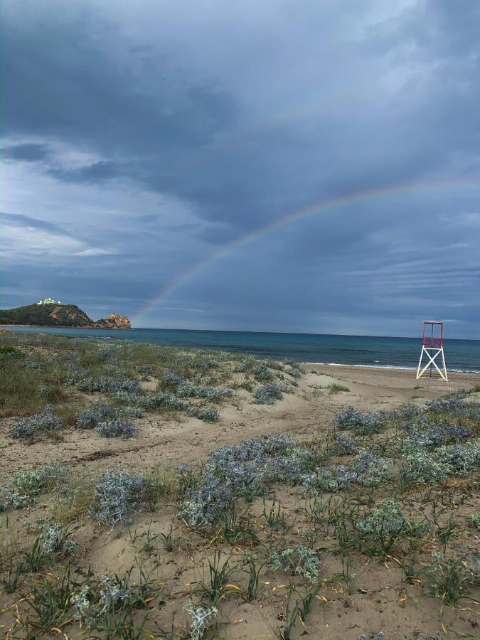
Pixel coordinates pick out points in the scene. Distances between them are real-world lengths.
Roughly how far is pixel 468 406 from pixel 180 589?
10.7 meters

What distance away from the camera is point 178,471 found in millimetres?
6867

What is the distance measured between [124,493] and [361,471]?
3.94 meters

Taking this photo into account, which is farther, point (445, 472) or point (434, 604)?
point (445, 472)

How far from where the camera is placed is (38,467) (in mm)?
7184

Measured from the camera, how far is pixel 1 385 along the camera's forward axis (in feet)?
37.3

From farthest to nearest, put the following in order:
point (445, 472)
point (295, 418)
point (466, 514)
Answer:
point (295, 418) > point (445, 472) > point (466, 514)

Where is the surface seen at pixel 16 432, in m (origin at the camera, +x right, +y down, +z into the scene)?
(-5.30, 2.68, 8.73)

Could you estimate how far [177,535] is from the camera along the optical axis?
4.58 metres

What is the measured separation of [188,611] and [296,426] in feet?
29.0

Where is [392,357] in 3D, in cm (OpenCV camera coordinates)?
(2427, 593, 5841)

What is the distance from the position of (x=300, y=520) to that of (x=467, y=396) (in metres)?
13.1

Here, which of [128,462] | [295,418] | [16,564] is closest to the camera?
[16,564]

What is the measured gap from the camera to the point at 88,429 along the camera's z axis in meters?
9.85

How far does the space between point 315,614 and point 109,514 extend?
285 centimetres

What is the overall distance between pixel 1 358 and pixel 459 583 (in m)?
15.4

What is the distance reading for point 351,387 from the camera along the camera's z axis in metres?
21.1

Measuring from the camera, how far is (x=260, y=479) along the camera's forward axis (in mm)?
5902

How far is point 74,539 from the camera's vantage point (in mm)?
4539

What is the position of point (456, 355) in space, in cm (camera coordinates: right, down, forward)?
(3839, 636, 6512)

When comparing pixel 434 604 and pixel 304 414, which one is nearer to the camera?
pixel 434 604

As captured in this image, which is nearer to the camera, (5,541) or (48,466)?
(5,541)

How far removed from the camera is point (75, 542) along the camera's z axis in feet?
14.7
